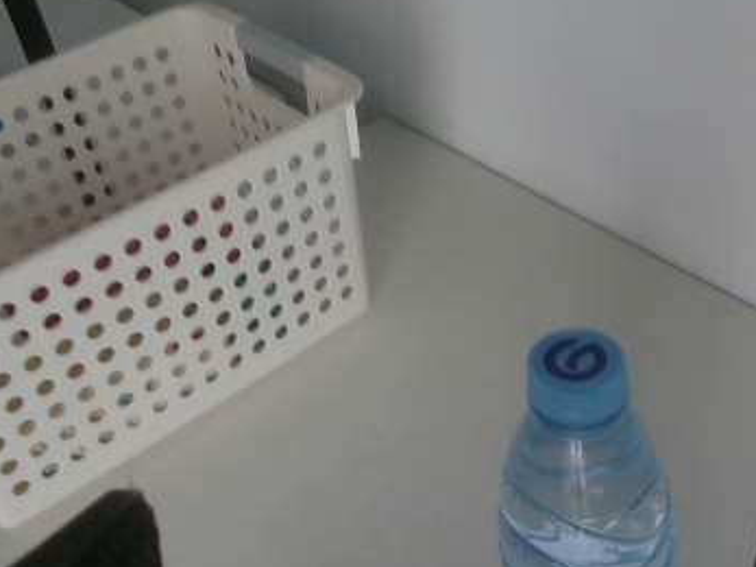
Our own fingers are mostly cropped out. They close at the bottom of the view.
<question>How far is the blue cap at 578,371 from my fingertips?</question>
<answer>19.1 centimeters.</answer>
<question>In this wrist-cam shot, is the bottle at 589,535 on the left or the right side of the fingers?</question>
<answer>Right.</answer>
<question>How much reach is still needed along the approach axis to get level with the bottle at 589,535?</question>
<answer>17.8 centimeters.</answer>
